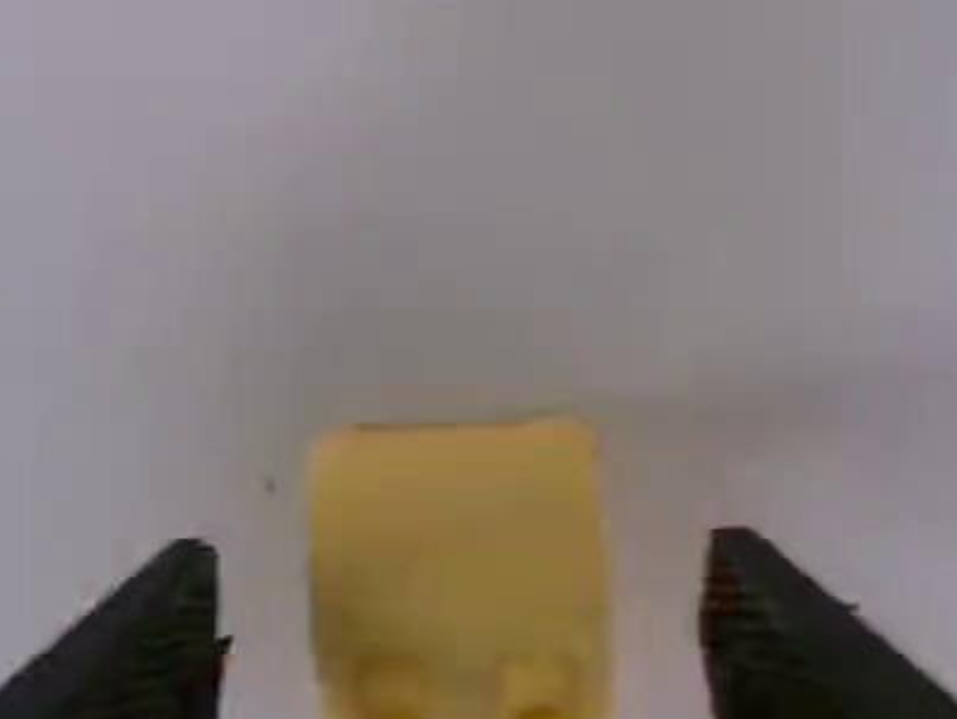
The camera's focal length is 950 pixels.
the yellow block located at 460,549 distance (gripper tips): 1.2 centimeters
